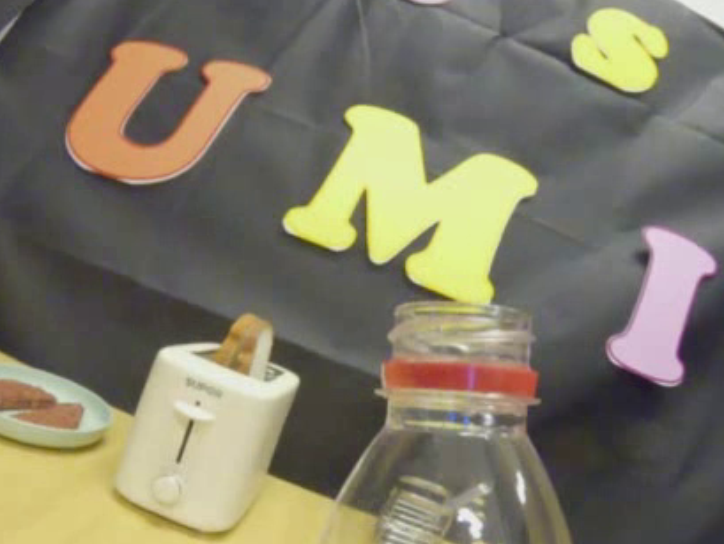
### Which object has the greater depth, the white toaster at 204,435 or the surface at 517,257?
the surface at 517,257

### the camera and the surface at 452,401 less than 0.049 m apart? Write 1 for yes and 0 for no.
0

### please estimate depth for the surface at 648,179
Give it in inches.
37.9 in

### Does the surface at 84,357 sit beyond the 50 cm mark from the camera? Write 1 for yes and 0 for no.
1

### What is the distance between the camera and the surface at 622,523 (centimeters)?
81.1 cm

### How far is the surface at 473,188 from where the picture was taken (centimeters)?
92.6 cm

